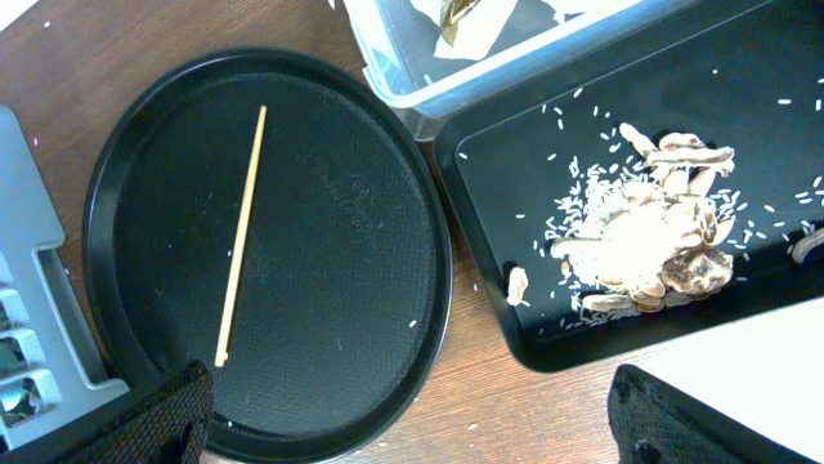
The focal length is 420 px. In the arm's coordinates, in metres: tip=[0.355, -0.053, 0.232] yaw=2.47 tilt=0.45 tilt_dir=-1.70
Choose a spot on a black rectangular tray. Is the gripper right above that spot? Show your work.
Black rectangular tray: pixel (697, 76)
Where the gripper would land: (483, 265)
Gap right in the image ≈ 0.143 m
Gap up in the image ≈ 0.132 m
Image right, in the arm's axes = (cos(yaw), sin(yaw)) = (cos(2.47), sin(2.47)) = (-0.783, 0.622)
Image up, in the arm's axes = (-sin(yaw), cos(yaw)) = (-0.622, -0.783)
Move = gap right · image right + gap up · image up = 0.143 · (-0.783, 0.622) + 0.132 · (-0.622, -0.783) = (-0.194, -0.014) m
Goal = tip + move = (0.355, -0.053) + (-0.194, -0.014) = (0.161, -0.067) m
Distance to move = √((-0.194)² + (-0.014)²) = 0.195 m
Lined up (within 0.02 m)? 0.195 ≥ 0.02, so no
